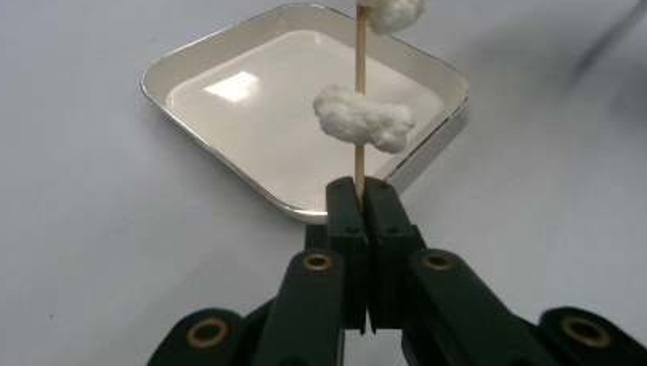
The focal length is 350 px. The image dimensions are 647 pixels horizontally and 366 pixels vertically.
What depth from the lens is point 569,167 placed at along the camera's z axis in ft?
0.65

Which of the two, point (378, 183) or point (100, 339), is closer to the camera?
point (378, 183)

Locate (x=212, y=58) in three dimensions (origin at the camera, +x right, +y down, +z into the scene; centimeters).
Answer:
(-7.2, -8.1, 22.5)

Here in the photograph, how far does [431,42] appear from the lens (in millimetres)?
277

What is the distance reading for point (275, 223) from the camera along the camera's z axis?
0.16m

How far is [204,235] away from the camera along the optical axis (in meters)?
0.15

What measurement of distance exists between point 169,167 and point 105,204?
0.03 metres

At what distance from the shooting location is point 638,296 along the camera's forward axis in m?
0.15

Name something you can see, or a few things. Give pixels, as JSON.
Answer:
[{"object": "thin wooden skewer", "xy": [362, 76]}]

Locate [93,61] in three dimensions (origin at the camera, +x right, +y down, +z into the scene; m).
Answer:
(-0.151, -0.080, 0.227)

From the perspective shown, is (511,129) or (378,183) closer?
(378,183)

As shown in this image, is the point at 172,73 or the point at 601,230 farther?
the point at 172,73

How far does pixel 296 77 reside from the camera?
0.749 feet

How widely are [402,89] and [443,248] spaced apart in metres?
0.12

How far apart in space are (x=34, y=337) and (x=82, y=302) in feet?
0.06

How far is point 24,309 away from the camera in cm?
12.7

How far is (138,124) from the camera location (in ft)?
0.64

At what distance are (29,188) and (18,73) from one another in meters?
0.10
